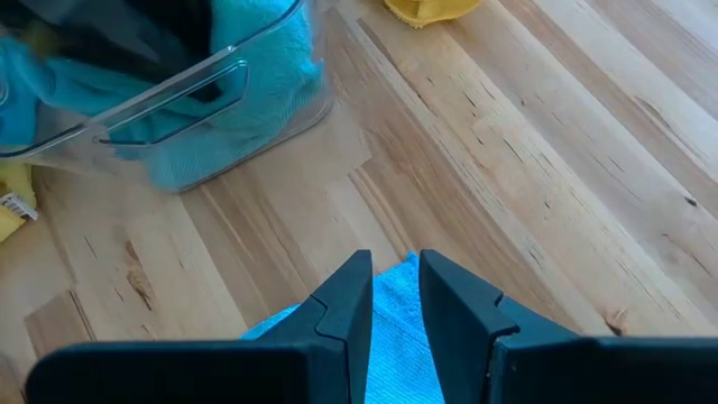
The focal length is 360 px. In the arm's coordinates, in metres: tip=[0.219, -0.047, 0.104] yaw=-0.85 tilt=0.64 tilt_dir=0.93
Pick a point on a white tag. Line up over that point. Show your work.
White tag: at (11, 201)
Going straight down, the gripper lands at: (410, 283)
Error right in the image ≈ -0.269 m
Error up in the image ≈ 0.054 m
Image right, in the arm's axes = (cos(yaw), sin(yaw)) = (cos(-0.85), sin(-0.85)) = (0.660, -0.751)
Image up, in the arm's axes = (-sin(yaw), cos(yaw)) = (0.751, 0.660)
Move = error right × image right + error up × image up = -0.269 × (0.660, -0.751) + 0.054 × (0.751, 0.660) = (-0.137, 0.238) m
New position = tip + move = (0.219, -0.047) + (-0.137, 0.238) = (0.082, 0.191) m
Length of the move = √((-0.137)² + 0.238²) = 0.275 m
Lined up already (within 0.02 m)? 0.275 ≥ 0.02, so no
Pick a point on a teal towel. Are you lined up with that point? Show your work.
Teal towel: at (402, 382)
Going straight down, the gripper lands at: (410, 283)
Error right in the image ≈ -0.005 m
Error up in the image ≈ -0.053 m
Image right, in the arm's axes = (cos(yaw), sin(yaw)) = (cos(-0.85), sin(-0.85)) = (0.660, -0.751)
Image up, in the arm's axes = (-sin(yaw), cos(yaw)) = (0.751, 0.660)
Move = error right × image right + error up × image up = -0.005 × (0.660, -0.751) + (-0.053) × (0.751, 0.660) = (-0.043, -0.031) m
New position = tip + move = (0.219, -0.047) + (-0.043, -0.031) = (0.176, -0.078) m
Length of the move = √((-0.043)² + (-0.031)²) = 0.053 m
Lined up (within 0.02 m)? 0.053 ≥ 0.02, so no
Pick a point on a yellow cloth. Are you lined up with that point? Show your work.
Yellow cloth: at (16, 178)
Going straight down, the gripper lands at: (410, 283)
Error right in the image ≈ -0.271 m
Error up in the image ≈ 0.070 m
Image right, in the arm's axes = (cos(yaw), sin(yaw)) = (cos(-0.85), sin(-0.85)) = (0.660, -0.751)
Image up, in the arm's axes = (-sin(yaw), cos(yaw)) = (0.751, 0.660)
Move = error right × image right + error up × image up = -0.271 × (0.660, -0.751) + 0.070 × (0.751, 0.660) = (-0.126, 0.250) m
New position = tip + move = (0.219, -0.047) + (-0.126, 0.250) = (0.093, 0.203) m
Length of the move = √((-0.126)² + 0.250²) = 0.280 m
Lined up (within 0.02 m)? 0.280 ≥ 0.02, so no
